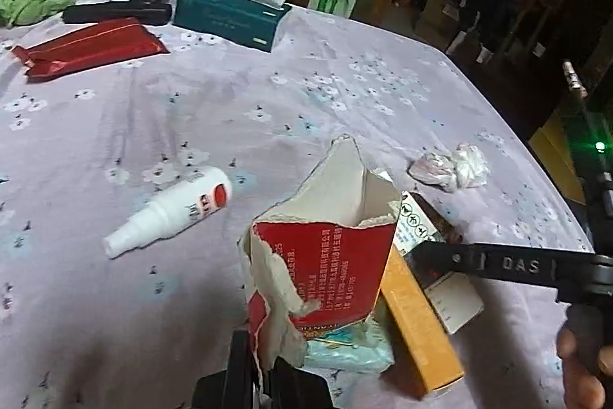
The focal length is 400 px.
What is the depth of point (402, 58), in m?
0.63
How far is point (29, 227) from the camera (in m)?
0.25
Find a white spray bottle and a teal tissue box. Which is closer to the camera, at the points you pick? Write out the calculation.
White spray bottle: pixel (172, 210), depth ≈ 25.7 cm
Teal tissue box: pixel (231, 9), depth ≈ 45.6 cm
Depths: 25.7 < 45.6
Answer: white spray bottle
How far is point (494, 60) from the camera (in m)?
2.80
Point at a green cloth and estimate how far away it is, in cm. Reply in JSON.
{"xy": [18, 2], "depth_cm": 38.9}
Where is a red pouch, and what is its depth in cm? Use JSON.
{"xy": [96, 47], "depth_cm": 38.3}
